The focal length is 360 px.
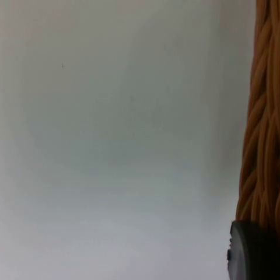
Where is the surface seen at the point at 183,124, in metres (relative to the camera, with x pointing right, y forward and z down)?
(0.037, 0.309, -0.014)

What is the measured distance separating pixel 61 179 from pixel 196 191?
0.125 meters

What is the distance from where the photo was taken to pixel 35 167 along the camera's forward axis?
0.866 feet

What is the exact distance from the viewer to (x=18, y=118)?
25.5cm

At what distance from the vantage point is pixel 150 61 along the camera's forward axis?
0.947 ft

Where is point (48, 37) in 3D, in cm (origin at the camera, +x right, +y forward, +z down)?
(-6.5, 25.6, -7.3)

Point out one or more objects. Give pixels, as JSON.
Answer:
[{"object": "basket wall", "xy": [278, 128]}]

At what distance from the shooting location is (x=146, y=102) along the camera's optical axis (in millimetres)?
292

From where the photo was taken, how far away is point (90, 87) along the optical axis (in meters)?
0.272

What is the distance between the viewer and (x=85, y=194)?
0.282m

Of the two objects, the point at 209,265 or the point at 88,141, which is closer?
the point at 88,141

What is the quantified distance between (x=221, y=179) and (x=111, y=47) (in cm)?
15.8

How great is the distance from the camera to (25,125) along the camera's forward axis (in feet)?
0.843

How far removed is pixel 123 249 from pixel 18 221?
9.1 centimetres

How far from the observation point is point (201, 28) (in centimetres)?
30.3

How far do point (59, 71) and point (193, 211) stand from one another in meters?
0.172

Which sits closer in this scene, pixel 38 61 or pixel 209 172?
pixel 38 61

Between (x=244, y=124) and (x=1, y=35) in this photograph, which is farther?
(x=244, y=124)
